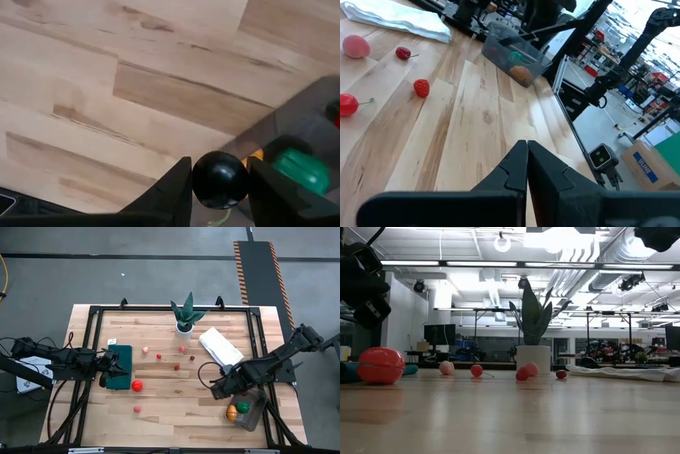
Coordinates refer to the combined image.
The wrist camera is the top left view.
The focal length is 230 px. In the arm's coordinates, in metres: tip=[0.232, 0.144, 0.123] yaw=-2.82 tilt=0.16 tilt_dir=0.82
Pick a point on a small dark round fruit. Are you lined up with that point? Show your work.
Small dark round fruit: at (218, 179)
Spot straight below the gripper: (222, 166)
Error right in the image ≈ 0.000 m
Error up in the image ≈ 0.005 m (as if seen from straight overhead; perspective puts the point's pixel below the landing spot)
Image right, in the arm's axes = (cos(yaw), sin(yaw)) = (cos(-2.82), sin(-2.82)) = (-0.949, -0.316)
Image up, in the arm's axes = (-sin(yaw), cos(yaw)) = (0.316, -0.949)
Move = error right · image right + error up · image up = 0.000 · (-0.949, -0.316) + 0.005 · (0.316, -0.949) = (0.002, -0.005) m
New position = tip + move = (0.232, 0.144) + (0.002, -0.005) = (0.234, 0.139) m
Distance to move = √(0.002² + (-0.005)²) = 0.005 m
Lined up (within 0.02 m)? 0.005 < 0.02, so yes
